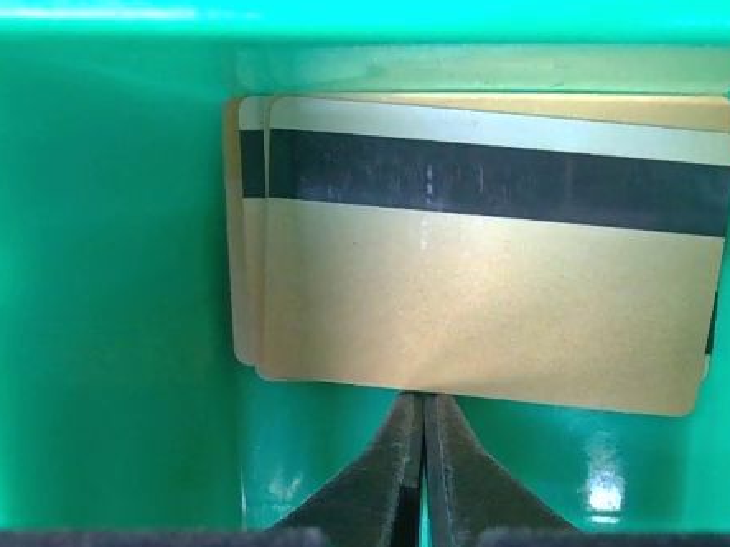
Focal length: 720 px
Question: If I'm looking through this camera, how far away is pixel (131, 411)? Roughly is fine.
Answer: Approximately 111 mm.

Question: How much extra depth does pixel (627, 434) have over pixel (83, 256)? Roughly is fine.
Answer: It's 44 mm farther away.

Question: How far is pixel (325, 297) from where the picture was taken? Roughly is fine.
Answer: The depth is 141 mm.

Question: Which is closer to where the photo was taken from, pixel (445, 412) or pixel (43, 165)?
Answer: Going with pixel (43, 165).

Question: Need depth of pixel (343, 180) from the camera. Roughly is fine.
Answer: Depth: 135 mm.

